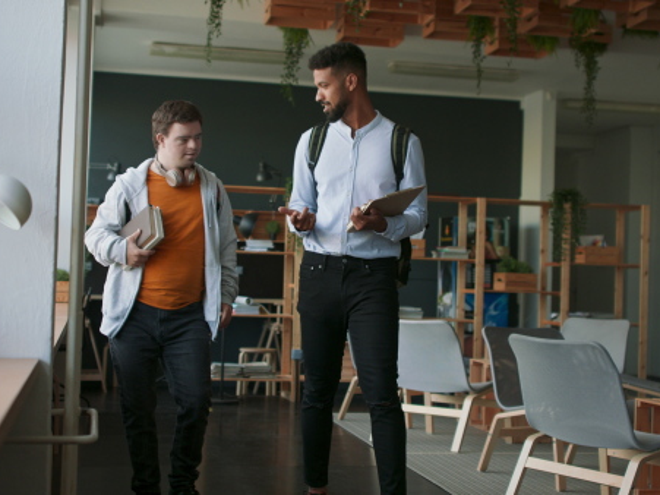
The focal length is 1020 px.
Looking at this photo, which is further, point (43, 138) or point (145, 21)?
point (145, 21)

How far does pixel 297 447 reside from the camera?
6153 mm

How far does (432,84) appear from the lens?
1092cm

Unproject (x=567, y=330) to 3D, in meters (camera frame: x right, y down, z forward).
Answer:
(1.59, 0.55, 6.78)

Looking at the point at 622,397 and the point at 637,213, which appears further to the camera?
the point at 637,213

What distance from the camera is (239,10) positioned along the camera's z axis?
842cm

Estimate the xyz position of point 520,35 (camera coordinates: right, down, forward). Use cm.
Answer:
(158, -176, 844)

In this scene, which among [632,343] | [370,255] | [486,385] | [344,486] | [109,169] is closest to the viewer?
[370,255]

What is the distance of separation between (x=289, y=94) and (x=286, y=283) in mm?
2037

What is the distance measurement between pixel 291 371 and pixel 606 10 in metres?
4.06

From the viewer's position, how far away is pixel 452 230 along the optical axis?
1029cm

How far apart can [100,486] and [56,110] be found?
8.17 feet

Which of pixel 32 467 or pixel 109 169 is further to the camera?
pixel 109 169

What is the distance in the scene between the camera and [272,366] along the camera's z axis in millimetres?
9450

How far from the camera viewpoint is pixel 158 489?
352cm

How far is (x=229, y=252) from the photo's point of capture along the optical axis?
3.70m

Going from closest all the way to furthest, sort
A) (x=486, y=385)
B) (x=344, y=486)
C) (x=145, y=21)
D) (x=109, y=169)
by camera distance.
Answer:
(x=344, y=486), (x=486, y=385), (x=145, y=21), (x=109, y=169)

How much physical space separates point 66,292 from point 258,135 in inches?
203

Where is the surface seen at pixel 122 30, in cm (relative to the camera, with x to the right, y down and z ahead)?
(-182, -191, 904)

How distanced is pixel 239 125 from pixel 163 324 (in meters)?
7.55

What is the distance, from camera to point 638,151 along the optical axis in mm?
13280

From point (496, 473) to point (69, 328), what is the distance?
3.27m

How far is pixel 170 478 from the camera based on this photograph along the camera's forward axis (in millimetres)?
3546
